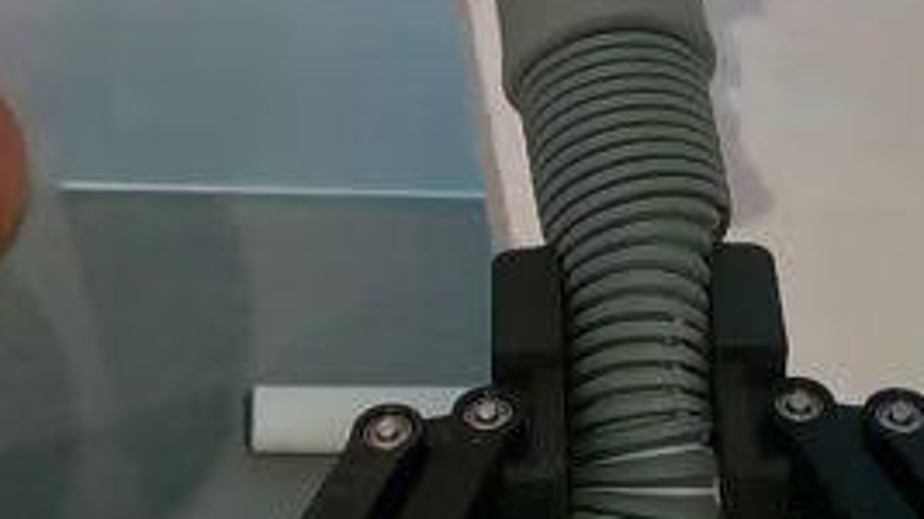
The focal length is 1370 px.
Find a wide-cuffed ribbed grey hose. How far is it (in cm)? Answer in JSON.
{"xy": [600, 12], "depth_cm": 18.4}
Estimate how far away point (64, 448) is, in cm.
112.0
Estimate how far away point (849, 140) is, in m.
0.39
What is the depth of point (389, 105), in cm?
129.0
